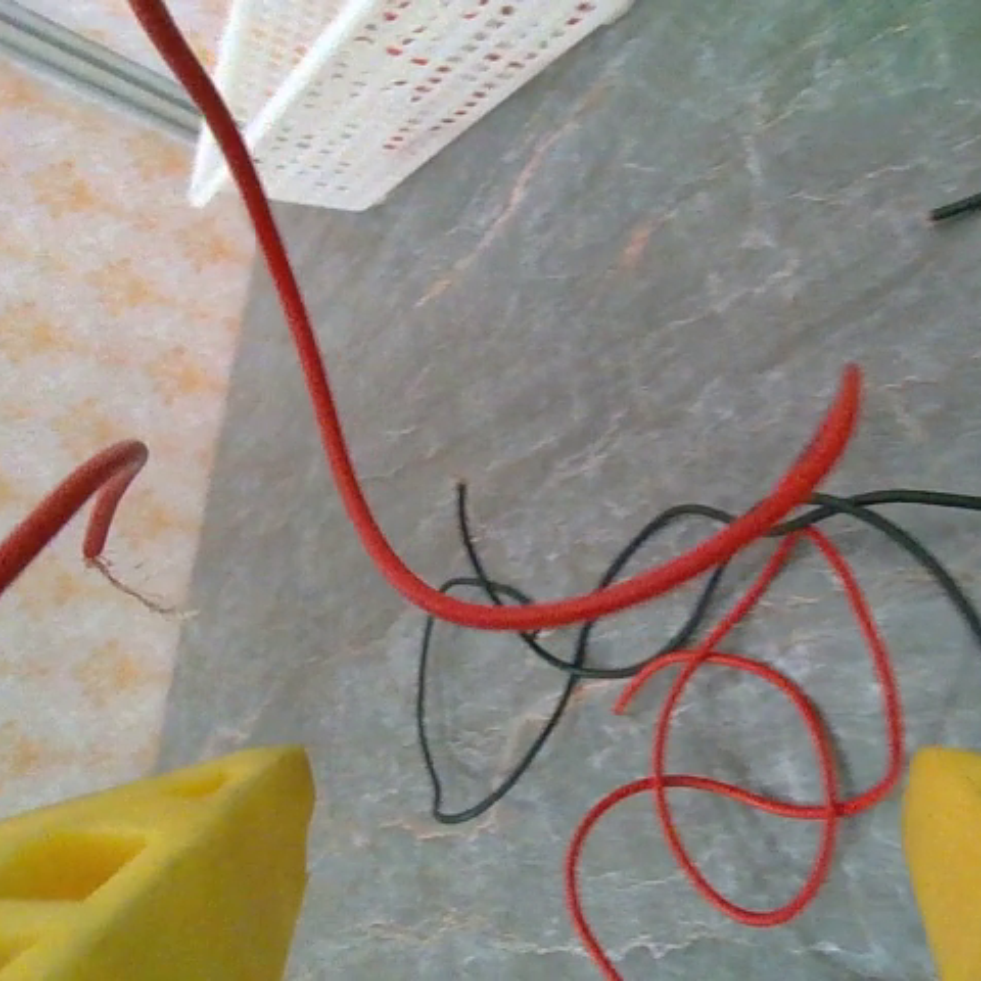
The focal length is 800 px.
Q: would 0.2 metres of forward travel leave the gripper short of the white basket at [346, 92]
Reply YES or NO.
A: YES
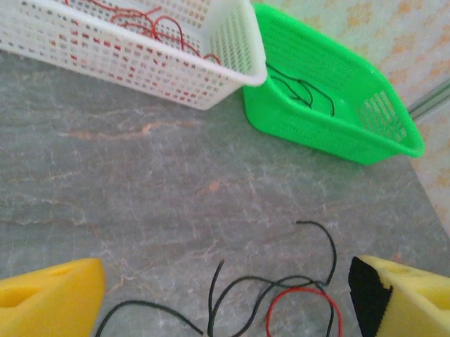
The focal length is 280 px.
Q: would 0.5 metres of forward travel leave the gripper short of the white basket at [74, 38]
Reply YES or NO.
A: NO
